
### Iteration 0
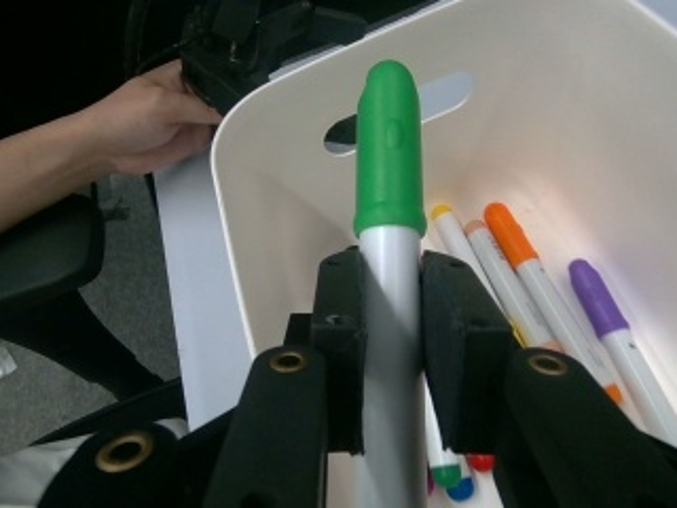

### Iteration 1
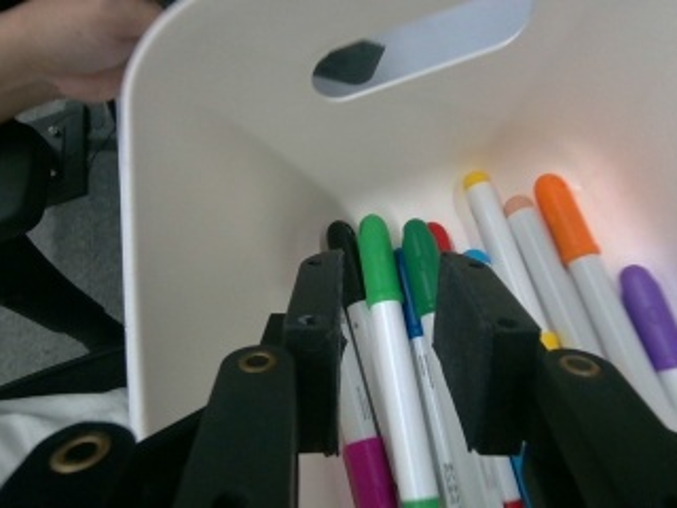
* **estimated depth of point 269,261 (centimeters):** 18
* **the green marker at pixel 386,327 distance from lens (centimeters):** 20
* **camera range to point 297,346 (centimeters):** 7
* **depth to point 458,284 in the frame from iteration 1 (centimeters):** 9
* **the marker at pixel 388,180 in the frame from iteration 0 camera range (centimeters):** 11
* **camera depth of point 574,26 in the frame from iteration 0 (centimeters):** 20
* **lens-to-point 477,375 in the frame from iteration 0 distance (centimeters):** 7
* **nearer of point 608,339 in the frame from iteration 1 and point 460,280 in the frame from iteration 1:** point 460,280 in the frame from iteration 1
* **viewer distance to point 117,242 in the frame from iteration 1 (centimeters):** 110
